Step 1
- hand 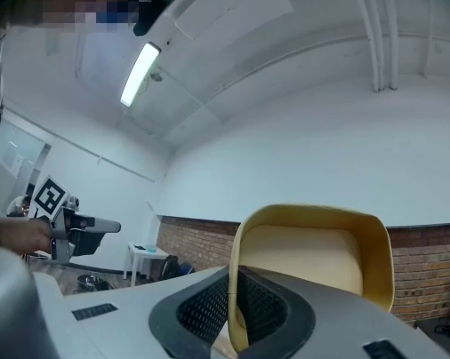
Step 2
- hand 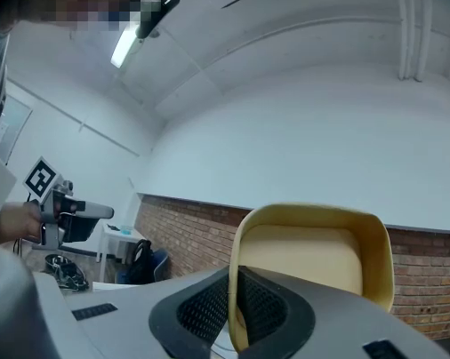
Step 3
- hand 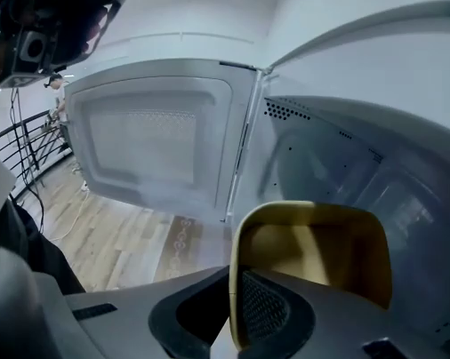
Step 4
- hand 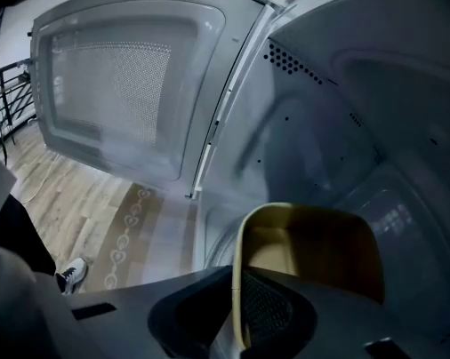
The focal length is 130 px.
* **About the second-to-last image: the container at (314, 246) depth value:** 11cm
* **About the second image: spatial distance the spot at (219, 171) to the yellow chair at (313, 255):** 111cm
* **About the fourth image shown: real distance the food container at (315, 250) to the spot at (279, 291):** 9cm
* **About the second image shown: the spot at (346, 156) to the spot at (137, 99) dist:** 341cm
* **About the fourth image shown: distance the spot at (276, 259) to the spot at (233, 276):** 5cm
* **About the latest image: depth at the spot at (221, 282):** 8cm
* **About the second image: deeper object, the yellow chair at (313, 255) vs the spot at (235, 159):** the spot at (235, 159)
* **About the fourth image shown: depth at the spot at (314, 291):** 5cm
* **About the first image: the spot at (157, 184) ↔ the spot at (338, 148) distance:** 320cm
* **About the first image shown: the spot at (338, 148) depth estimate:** 90cm
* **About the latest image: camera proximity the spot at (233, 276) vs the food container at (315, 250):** the spot at (233, 276)
